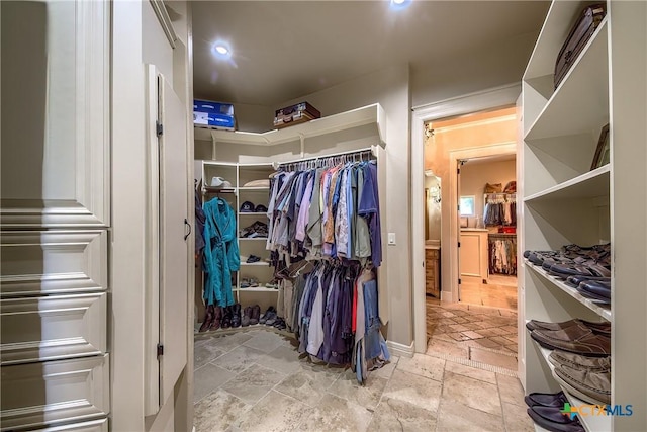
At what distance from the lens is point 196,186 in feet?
8.62

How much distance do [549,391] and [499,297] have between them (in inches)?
120

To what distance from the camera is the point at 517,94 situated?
1.84m

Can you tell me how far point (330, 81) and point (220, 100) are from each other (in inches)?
56.4

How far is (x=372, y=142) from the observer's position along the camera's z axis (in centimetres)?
229

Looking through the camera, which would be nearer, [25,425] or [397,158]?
[25,425]

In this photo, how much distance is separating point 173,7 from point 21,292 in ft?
4.74

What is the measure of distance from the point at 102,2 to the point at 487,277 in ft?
20.3

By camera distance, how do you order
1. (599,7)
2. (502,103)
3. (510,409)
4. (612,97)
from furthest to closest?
(502,103), (510,409), (599,7), (612,97)

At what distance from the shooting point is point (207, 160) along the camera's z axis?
2842 mm

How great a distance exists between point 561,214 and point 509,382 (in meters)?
1.36

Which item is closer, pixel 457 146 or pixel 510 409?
pixel 510 409

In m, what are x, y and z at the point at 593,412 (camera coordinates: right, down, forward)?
(0.87, 0.63, 0.72)

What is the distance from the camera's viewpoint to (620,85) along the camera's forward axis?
1.87 feet

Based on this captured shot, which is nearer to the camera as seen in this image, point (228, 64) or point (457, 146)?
point (228, 64)

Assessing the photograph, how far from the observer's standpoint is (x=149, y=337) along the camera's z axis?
0.82 m

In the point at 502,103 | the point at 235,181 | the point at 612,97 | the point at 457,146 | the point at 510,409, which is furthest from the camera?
the point at 457,146

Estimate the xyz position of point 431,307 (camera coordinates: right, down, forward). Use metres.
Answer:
(1.65, 1.39, 3.46)

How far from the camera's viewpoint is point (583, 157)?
1.27 meters

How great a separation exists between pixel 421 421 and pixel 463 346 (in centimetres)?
121

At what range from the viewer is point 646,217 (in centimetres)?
53

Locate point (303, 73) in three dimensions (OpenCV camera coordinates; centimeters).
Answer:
(-20, -148, 234)

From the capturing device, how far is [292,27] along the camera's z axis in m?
1.75
